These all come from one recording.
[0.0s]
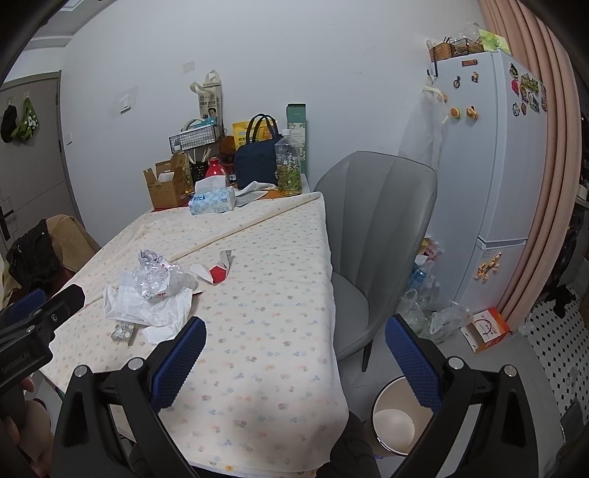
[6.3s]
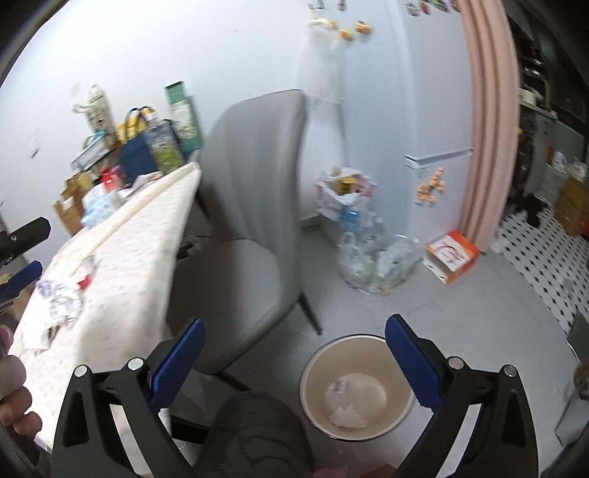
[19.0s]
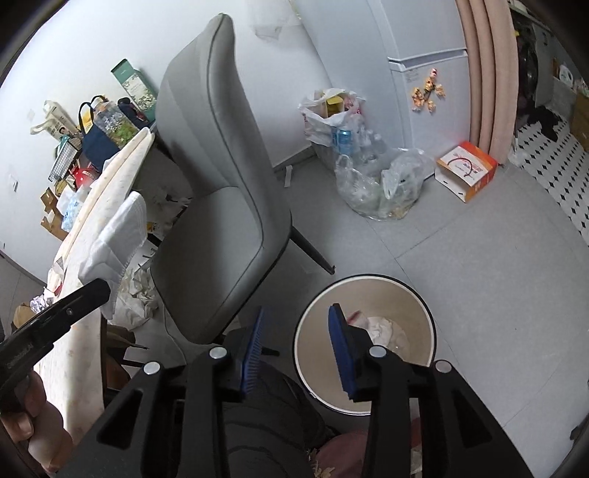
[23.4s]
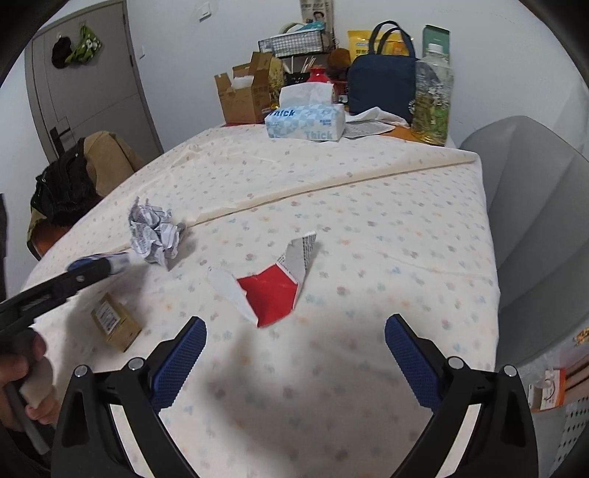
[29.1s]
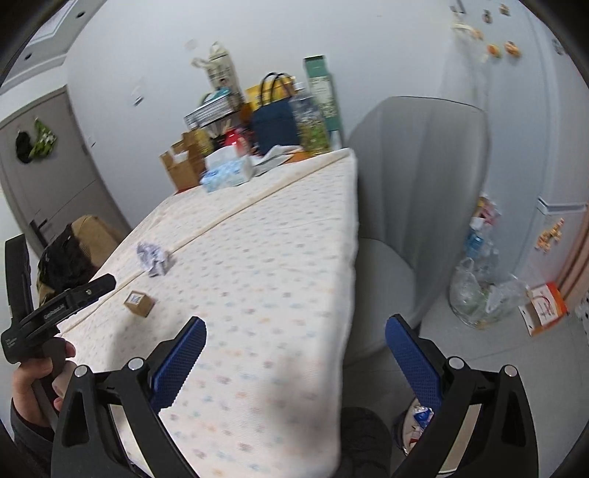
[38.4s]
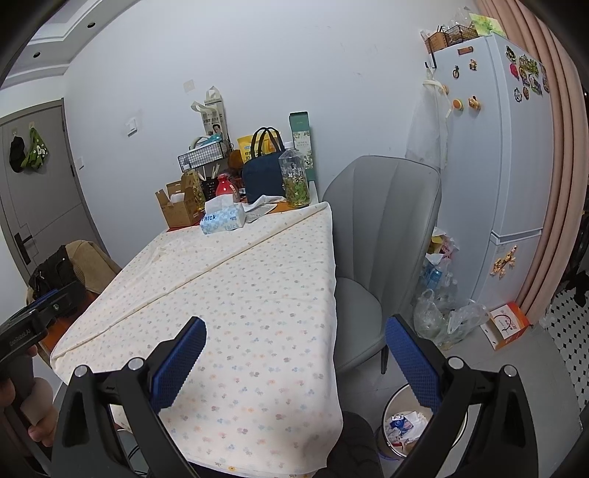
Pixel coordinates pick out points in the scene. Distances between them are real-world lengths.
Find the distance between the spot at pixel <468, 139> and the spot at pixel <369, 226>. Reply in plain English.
A straight line from the spot at pixel <468, 139> to the spot at pixel <369, 226> would be 67.2 cm long.

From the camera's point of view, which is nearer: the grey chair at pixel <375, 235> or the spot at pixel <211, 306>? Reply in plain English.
Out of the grey chair at pixel <375, 235> and the spot at pixel <211, 306>, closest to the camera is the spot at pixel <211, 306>.

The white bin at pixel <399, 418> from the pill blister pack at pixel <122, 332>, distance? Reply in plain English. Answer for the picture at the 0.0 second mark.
The segment joining the white bin at pixel <399, 418> and the pill blister pack at pixel <122, 332> has a length of 80.0 cm.

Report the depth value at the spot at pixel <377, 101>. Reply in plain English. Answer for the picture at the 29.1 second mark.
As far as I can tell, the spot at pixel <377, 101> is 79.3 cm from the camera.

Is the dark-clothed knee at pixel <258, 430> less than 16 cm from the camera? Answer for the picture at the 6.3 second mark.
No.

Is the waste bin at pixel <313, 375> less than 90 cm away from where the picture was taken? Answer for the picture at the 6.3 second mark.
Yes.

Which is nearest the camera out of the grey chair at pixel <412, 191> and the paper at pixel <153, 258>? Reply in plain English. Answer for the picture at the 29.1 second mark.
Comparing the grey chair at pixel <412, 191> and the paper at pixel <153, 258>, the smaller distance from the camera belongs to the paper.

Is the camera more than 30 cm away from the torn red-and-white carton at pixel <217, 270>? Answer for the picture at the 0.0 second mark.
Yes.

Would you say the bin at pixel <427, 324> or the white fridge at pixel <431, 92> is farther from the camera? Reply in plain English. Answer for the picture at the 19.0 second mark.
Depth comparison of the bin at pixel <427, 324> and the white fridge at pixel <431, 92>: the farther is the white fridge.

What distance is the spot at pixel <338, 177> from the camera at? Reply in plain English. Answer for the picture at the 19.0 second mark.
As far as I can tell, the spot at pixel <338, 177> is 81.7 cm from the camera.

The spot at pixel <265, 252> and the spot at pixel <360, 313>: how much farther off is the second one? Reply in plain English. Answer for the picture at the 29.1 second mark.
Relative to the camera, the spot at pixel <360, 313> is deeper than the spot at pixel <265, 252> by 20.6 cm.

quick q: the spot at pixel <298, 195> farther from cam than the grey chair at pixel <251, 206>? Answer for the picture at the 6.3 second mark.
No.

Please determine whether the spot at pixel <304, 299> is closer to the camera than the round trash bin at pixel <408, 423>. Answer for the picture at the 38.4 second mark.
Yes.

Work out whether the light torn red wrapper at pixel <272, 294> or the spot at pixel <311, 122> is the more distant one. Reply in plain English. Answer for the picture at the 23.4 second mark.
Of the light torn red wrapper at pixel <272, 294> and the spot at pixel <311, 122>, the more distant from the viewpoint is the spot at pixel <311, 122>.

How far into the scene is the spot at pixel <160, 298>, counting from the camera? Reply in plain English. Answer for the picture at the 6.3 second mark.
In camera coordinates, the spot at pixel <160, 298> has a depth of 25.7 cm.

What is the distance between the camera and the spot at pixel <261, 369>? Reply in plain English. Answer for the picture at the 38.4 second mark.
The spot at pixel <261, 369> sits 28.4 cm from the camera.

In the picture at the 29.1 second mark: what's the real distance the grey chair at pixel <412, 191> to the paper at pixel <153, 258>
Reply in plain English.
The Euclidean distance from the grey chair at pixel <412, 191> to the paper at pixel <153, 258> measures 61.8 cm.

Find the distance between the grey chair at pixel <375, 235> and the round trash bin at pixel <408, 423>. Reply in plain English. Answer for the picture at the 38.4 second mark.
Straight-line distance, the grey chair at pixel <375, 235> to the round trash bin at pixel <408, 423>: 66.4 cm.

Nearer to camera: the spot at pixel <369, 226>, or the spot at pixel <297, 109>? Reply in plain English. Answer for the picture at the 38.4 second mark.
Depth-wise, of the spot at pixel <369, 226> and the spot at pixel <297, 109>, the nearer is the spot at pixel <369, 226>.

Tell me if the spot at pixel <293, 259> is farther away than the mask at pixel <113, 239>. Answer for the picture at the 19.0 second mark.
Yes.

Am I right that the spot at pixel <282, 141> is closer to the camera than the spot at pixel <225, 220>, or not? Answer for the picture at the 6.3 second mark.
Yes.

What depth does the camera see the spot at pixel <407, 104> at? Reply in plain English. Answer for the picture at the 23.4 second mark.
Measured from the camera, the spot at pixel <407, 104> is 39.9 cm away.

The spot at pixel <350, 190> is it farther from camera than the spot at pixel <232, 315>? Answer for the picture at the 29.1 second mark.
Yes.

